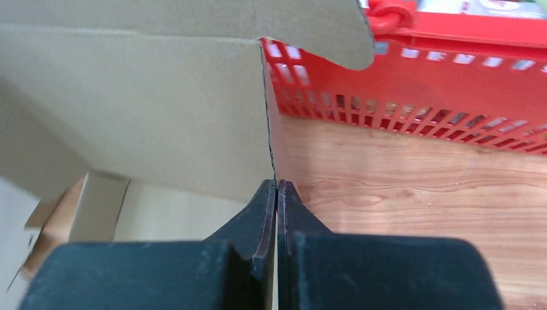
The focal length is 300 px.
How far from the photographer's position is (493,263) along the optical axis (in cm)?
31.3

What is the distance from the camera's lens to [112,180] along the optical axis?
1.290ft

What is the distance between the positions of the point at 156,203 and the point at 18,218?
223 millimetres

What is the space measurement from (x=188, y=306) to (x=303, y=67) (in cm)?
23.4

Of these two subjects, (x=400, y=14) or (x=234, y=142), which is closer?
(x=400, y=14)

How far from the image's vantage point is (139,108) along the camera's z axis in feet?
0.711

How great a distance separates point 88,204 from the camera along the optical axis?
14.44 inches

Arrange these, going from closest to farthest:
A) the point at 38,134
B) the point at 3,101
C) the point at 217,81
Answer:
the point at 217,81, the point at 3,101, the point at 38,134

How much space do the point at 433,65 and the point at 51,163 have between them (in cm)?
35.2

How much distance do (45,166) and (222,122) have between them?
0.217 meters

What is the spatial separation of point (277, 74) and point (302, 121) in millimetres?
136

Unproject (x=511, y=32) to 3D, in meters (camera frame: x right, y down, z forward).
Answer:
(0.112, -0.058, 0.139)

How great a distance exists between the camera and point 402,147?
0.364 metres

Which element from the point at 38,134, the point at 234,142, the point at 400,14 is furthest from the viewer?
the point at 38,134

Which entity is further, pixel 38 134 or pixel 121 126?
pixel 38 134

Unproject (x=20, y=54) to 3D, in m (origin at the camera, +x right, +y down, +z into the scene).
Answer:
(-0.166, -0.066, 0.197)

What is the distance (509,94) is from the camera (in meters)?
0.207

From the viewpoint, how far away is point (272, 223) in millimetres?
93

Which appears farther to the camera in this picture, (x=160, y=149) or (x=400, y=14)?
(x=160, y=149)

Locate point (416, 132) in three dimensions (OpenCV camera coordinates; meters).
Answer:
(0.162, -0.025, 0.340)

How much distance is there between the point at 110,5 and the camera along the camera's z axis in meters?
0.141

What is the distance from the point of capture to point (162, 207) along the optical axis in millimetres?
398

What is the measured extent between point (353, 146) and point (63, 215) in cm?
41.3
